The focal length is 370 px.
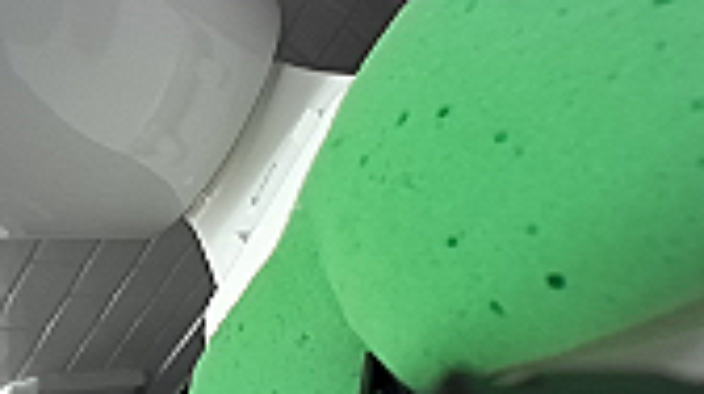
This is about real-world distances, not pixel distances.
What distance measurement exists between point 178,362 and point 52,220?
732 mm

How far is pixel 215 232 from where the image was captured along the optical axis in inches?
16.15

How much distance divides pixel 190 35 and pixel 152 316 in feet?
2.182

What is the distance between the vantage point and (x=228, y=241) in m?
0.394

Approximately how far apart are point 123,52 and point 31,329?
597mm

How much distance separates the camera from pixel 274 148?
372mm

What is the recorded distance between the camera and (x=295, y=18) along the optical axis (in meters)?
0.540

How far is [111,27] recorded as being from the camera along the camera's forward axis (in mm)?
284

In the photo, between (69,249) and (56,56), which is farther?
(69,249)

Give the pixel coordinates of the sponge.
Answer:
(504, 190)

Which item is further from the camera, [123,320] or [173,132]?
[123,320]

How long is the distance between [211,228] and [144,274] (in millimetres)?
378

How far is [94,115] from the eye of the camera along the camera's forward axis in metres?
0.307

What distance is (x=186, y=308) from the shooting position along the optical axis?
0.832 m

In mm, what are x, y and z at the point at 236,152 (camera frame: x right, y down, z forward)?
(-117, -53, 406)

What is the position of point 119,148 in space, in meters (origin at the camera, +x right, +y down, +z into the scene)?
(-0.205, -0.048, 0.336)

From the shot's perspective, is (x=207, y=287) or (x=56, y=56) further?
(x=207, y=287)

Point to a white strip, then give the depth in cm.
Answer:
[261,199], 37.4 cm

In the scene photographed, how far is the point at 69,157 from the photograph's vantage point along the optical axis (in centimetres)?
31.8
